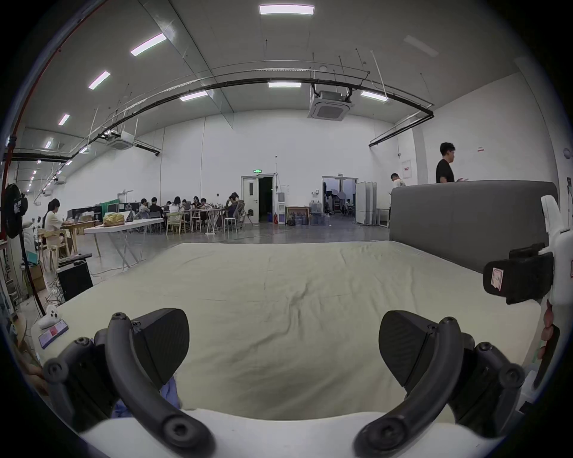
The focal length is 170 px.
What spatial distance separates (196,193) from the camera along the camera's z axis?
23.302ft

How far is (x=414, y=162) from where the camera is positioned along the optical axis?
244.15 inches

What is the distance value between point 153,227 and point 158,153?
14.750 ft

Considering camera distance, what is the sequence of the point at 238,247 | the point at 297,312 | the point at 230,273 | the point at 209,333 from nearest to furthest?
the point at 209,333 → the point at 297,312 → the point at 230,273 → the point at 238,247

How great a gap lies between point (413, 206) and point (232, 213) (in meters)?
5.016

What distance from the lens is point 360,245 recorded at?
1.276 m

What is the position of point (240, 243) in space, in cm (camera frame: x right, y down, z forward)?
(-108.9, 31.2, 388.3)

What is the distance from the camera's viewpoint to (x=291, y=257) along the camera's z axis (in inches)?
39.97

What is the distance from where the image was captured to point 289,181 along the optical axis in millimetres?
7312

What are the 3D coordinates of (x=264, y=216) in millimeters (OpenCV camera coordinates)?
(-1032, -642, 7933)

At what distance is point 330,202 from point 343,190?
3.089 feet

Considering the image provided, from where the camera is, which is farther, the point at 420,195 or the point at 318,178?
the point at 318,178

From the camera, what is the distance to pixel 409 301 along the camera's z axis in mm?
457

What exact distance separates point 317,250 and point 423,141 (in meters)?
9.255

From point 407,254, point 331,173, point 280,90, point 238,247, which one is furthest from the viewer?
point 331,173

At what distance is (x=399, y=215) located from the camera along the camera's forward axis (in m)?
1.293

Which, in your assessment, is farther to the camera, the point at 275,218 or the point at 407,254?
the point at 275,218

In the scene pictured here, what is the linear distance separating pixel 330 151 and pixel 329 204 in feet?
8.918

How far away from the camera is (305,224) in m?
6.887

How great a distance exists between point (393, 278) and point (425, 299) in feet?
0.665

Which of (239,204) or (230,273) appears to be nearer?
(230,273)

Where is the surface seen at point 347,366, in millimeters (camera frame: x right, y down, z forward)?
(127, 284, 262)

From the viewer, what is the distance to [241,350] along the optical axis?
31.7 centimetres
